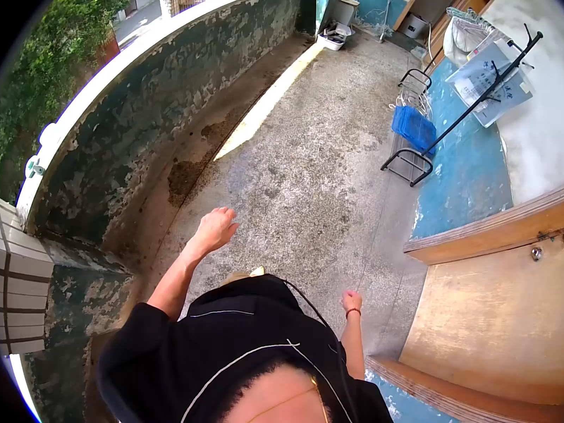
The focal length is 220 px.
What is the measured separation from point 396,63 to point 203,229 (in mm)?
3650

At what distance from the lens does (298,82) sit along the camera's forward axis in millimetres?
1953

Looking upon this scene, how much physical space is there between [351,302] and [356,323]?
75mm

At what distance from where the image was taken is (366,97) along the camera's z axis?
202.6 centimetres

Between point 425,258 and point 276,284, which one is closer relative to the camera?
point 276,284

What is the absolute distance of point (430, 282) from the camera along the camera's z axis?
4.344ft

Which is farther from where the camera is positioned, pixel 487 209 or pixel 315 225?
pixel 315 225

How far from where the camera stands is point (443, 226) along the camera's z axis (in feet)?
3.869

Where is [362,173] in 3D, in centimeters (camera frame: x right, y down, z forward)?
(64.5, -31.6, 166.0)

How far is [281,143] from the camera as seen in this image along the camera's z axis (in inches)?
65.49

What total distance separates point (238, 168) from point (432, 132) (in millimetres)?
1768

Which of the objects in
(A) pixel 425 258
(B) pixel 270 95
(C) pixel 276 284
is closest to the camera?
(C) pixel 276 284

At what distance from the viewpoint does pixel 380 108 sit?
1.985 meters

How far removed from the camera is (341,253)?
1435mm

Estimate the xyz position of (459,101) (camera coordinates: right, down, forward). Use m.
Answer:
(1.676, -1.112, 1.367)

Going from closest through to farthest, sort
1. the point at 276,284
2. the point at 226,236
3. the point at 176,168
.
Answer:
the point at 226,236 → the point at 276,284 → the point at 176,168

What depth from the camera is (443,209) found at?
1218mm

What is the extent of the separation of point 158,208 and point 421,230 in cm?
197.6

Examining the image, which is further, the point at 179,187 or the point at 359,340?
the point at 179,187

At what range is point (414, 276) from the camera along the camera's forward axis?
141.3 cm

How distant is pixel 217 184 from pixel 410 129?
64.81 inches

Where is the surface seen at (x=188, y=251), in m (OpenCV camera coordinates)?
(-0.184, 0.075, 0.392)

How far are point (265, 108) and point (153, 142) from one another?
98.1cm
